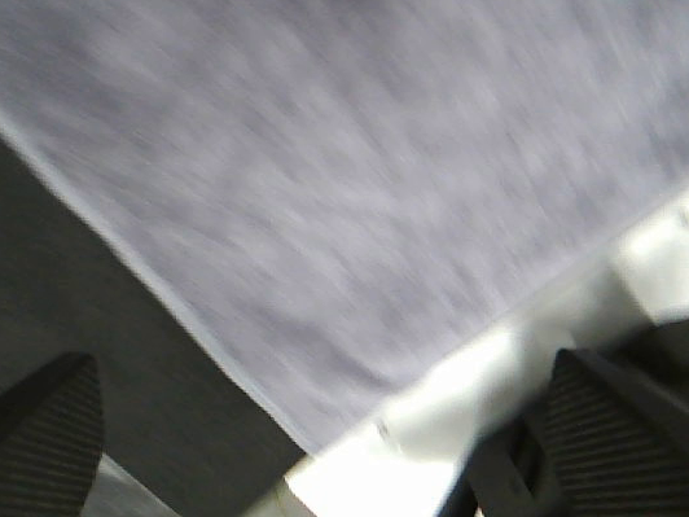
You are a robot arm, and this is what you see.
Input: Give an estimate of the distance between the desk seen at (4, 245) and the towel seen at (339, 141).
A) 23 centimetres
B) 12 centimetres
Output: B
Input: Distance from the point at (552, 161) to the point at (231, 353)?
A) 25 centimetres
B) 14 centimetres
Output: B
Input: Which of the desk seen at (4, 245) and the point at (552, 161) is the camera farther from?
A) the desk seen at (4, 245)
B) the point at (552, 161)
Output: B
Input: For this photo, is the towel seen at (339, 141) or the point at (203, 25) closer to the camera?
A) the towel seen at (339, 141)
B) the point at (203, 25)
Output: B
Input: what's the real distance the point at (0, 465) to the point at (42, 334)
A) 5 centimetres
B) 9 centimetres
C) 16 centimetres
D) 27 centimetres
Output: C
Input: Work out how far the point at (360, 242) is from the point at (203, 25).
A) 2 centimetres
B) 21 centimetres
C) 4 centimetres
D) 10 centimetres
Output: D
Input: What is the depth value of the point at (254, 293)?
A) 95 centimetres
B) 48 centimetres
C) 24 centimetres
Output: C
